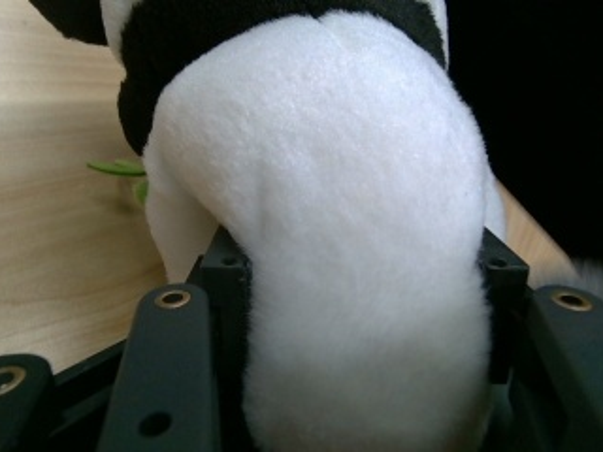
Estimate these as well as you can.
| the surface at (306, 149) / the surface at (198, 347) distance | 4.1 centimeters |
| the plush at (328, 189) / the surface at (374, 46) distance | 3.1 centimeters |
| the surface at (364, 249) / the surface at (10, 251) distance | 15.6 centimeters |
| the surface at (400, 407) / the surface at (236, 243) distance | 4.4 centimeters |
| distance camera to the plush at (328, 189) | 7.7 centimeters |
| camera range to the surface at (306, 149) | 7.8 centimeters |
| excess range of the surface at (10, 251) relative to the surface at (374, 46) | 8.1 centimeters |
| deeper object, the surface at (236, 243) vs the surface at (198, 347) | The surface at (236, 243) |
